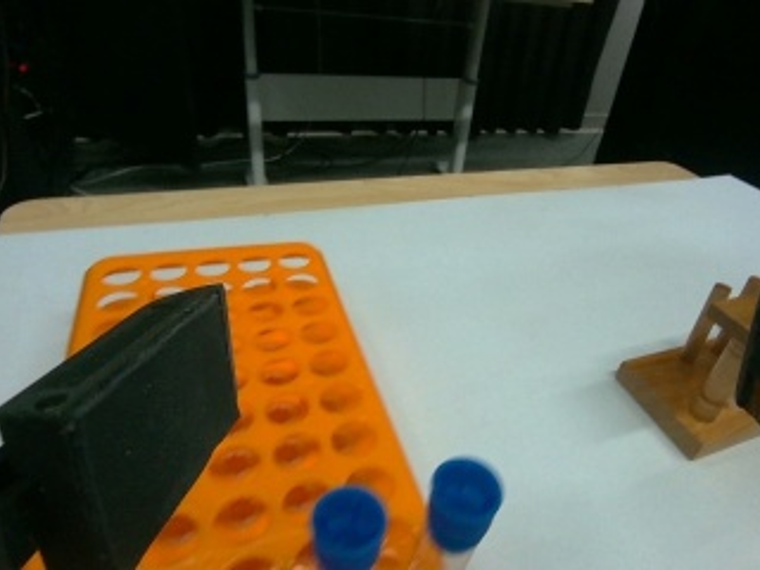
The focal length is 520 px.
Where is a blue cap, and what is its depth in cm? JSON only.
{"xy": [466, 492], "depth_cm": 11.6}
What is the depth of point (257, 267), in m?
0.311
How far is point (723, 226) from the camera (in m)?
0.551
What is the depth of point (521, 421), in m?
0.291
